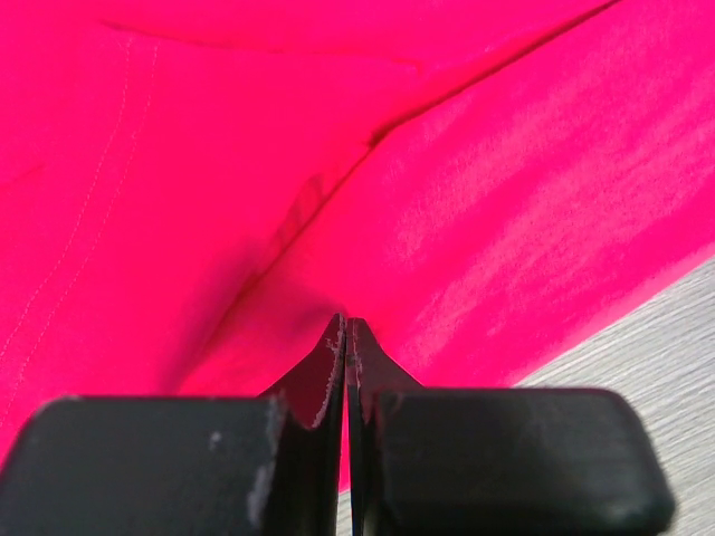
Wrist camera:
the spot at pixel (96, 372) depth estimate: 15 centimetres
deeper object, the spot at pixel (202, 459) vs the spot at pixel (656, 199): The spot at pixel (656, 199)
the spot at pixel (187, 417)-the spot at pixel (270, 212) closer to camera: The spot at pixel (187, 417)
